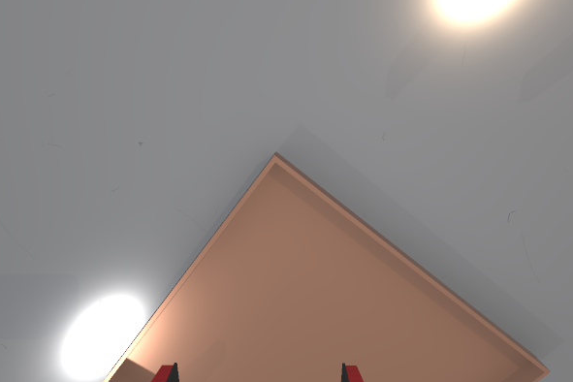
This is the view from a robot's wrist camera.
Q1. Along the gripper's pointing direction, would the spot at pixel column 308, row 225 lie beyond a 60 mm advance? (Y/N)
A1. Y.

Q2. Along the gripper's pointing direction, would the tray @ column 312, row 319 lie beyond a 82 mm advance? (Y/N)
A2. Y.

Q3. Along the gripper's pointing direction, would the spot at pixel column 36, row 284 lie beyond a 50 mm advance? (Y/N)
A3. Y.

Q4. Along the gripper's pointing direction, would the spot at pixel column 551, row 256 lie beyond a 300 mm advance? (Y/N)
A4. N.

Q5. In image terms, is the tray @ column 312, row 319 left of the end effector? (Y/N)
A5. N.

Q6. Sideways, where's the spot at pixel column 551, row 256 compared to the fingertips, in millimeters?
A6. Roughly 190 mm right for the spot at pixel column 551, row 256.

